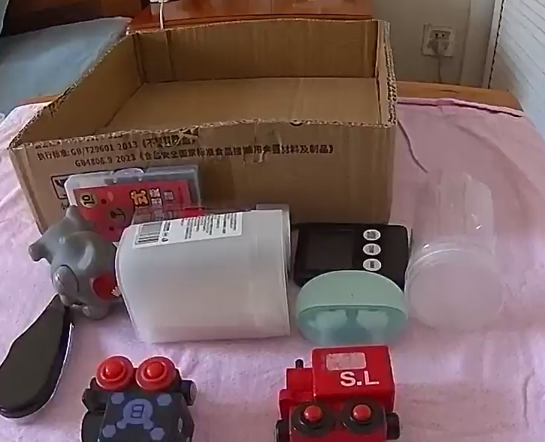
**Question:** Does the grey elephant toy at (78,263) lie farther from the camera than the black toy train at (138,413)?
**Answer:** yep

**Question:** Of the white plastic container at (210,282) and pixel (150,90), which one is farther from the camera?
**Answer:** pixel (150,90)

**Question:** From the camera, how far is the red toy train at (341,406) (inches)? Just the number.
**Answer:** 9.0

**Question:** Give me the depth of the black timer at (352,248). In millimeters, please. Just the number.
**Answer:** 338

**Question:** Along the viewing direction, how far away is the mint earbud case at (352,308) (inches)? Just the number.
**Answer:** 11.1

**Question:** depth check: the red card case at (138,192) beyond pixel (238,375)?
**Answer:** yep

